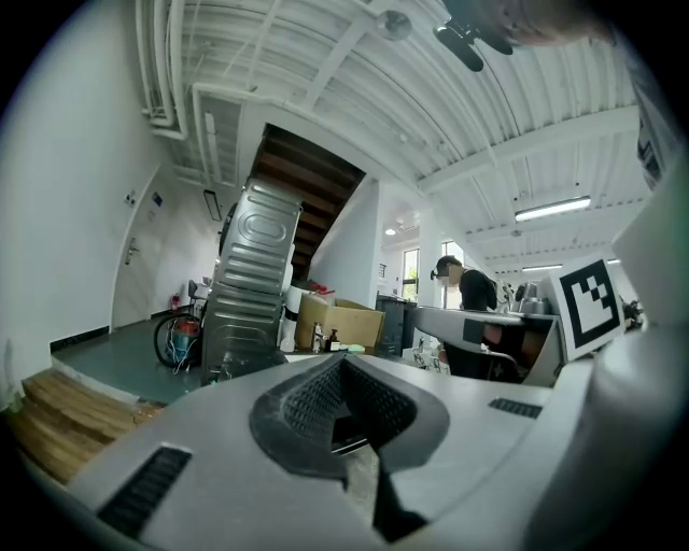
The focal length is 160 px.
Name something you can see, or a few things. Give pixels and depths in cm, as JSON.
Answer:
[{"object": "cardboard box", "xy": [350, 322], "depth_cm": 113.6}, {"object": "bottle", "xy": [315, 336], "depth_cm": 95.2}]

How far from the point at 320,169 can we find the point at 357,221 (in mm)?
786

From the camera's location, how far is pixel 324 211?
2.14m

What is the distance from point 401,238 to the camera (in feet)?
12.06

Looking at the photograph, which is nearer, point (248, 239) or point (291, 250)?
point (248, 239)

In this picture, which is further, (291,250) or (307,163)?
(307,163)

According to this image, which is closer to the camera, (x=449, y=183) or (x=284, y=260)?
(x=284, y=260)

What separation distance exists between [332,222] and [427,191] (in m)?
1.39

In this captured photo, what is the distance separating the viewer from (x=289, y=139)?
1.42m

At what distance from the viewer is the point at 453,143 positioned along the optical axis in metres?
1.26

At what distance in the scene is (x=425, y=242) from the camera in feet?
6.74

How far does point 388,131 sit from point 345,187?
88.7 centimetres

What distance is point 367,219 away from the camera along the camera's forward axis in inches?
71.88

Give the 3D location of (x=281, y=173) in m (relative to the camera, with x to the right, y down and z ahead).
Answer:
(-0.720, -1.205, 1.662)

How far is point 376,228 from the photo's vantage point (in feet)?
5.49

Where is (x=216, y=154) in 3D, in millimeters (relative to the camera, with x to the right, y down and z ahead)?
(-1501, -1457, 1377)

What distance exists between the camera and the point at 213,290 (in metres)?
0.90

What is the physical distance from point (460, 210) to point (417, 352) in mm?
2402
